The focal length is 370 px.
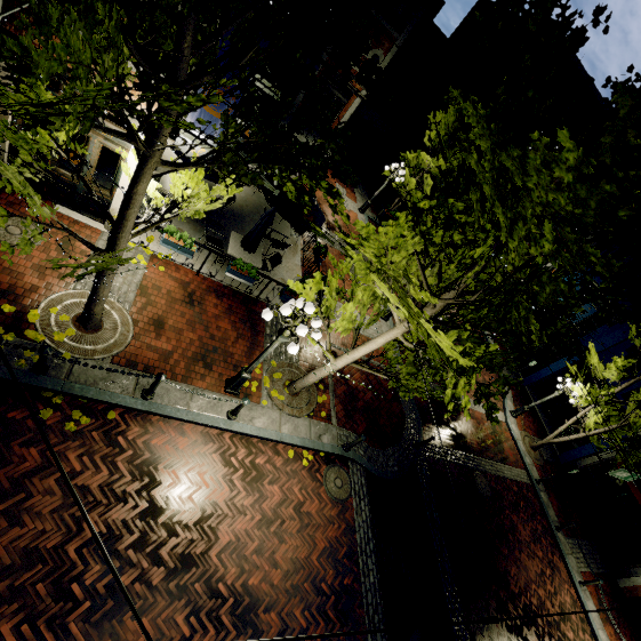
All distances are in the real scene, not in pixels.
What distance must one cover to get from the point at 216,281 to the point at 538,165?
9493mm

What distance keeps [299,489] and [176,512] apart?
122 inches

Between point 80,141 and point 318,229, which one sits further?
point 80,141

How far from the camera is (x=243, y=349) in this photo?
35.1 feet

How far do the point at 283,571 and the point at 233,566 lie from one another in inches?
47.2

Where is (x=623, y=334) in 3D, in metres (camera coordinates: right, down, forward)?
(16.68, 0.76, 19.66)

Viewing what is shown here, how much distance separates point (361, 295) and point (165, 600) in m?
6.81

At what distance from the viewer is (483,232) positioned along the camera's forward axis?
5.14m

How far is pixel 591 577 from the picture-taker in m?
14.9

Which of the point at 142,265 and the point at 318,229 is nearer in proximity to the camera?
the point at 318,229

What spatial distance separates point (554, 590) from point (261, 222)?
16.9m

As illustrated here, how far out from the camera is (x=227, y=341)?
10506mm

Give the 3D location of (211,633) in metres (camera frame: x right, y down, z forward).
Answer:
(-1.97, 5.68, 6.47)

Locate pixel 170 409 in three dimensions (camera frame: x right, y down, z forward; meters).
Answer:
(-3.38, 2.02, 8.30)

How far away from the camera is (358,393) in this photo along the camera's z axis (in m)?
12.6

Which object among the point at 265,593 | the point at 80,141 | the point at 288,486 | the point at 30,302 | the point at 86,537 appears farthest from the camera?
the point at 80,141

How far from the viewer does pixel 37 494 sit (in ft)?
20.4

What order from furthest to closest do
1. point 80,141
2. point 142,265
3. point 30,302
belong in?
point 80,141, point 142,265, point 30,302

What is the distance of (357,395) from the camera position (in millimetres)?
12501

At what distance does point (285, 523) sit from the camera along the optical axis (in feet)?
27.8

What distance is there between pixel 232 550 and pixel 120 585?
20.0 ft

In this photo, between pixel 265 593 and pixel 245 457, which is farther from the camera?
pixel 245 457

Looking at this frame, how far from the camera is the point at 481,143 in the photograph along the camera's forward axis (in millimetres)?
4770
